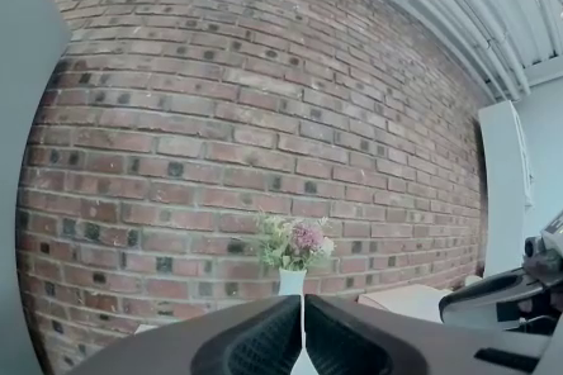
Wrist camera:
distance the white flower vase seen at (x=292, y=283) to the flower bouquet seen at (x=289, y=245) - 8.6 cm
